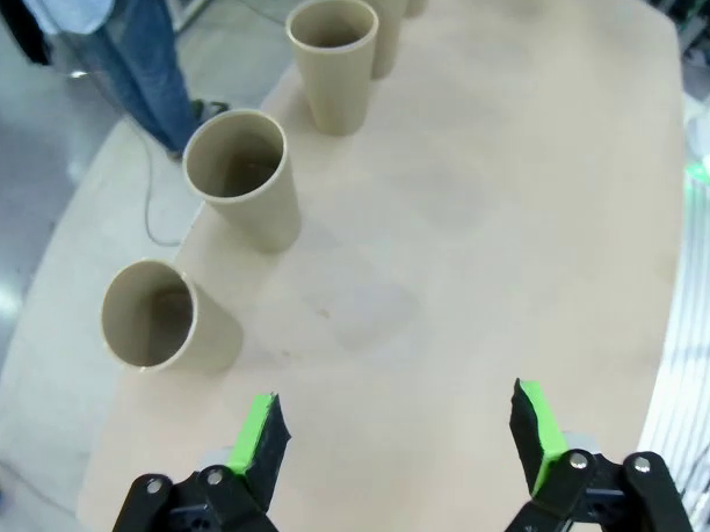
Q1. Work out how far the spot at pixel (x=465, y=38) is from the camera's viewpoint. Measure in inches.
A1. Approximately 21.9 inches.

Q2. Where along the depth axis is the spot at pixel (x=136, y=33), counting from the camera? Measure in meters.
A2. Approximately 0.826 meters.

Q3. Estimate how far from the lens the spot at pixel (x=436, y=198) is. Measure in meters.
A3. Approximately 0.483 meters.

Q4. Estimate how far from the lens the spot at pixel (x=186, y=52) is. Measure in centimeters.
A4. Approximately 167.8 centimeters.

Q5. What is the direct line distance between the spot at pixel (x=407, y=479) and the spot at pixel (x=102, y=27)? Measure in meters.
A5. Approximately 1.089 meters.

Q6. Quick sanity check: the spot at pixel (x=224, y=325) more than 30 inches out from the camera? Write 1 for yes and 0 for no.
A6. 0

